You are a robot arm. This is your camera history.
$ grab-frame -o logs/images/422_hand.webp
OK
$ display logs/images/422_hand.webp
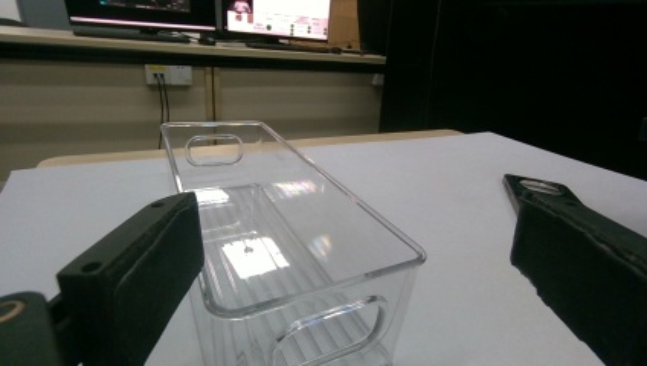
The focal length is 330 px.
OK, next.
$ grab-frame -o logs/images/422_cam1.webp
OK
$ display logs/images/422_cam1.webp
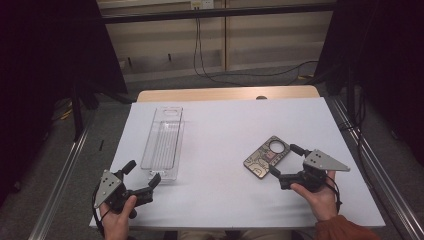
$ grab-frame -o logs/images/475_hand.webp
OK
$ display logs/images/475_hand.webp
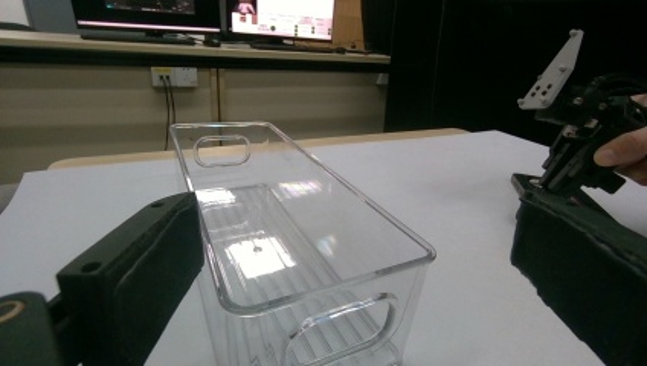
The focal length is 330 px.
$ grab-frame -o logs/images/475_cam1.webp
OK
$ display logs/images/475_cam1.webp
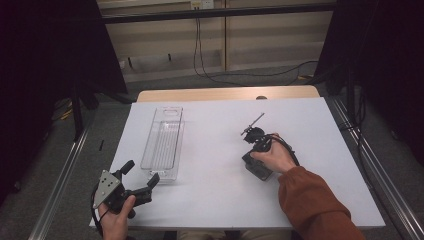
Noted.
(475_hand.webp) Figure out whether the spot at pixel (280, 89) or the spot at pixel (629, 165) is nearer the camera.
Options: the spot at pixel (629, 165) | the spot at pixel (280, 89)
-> the spot at pixel (629, 165)
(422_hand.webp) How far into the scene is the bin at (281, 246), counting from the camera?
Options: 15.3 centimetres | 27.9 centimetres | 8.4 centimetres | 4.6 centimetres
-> 27.9 centimetres
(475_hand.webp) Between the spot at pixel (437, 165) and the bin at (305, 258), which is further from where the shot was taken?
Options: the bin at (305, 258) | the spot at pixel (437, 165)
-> the spot at pixel (437, 165)
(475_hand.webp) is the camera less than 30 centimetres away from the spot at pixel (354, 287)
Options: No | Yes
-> Yes
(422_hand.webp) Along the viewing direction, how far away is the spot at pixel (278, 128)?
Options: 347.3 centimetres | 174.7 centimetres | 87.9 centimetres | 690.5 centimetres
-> 174.7 centimetres
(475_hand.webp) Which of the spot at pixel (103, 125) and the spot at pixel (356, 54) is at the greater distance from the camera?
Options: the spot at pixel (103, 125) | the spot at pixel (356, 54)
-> the spot at pixel (356, 54)
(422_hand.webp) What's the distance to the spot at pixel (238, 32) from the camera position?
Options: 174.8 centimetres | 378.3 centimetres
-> 174.8 centimetres
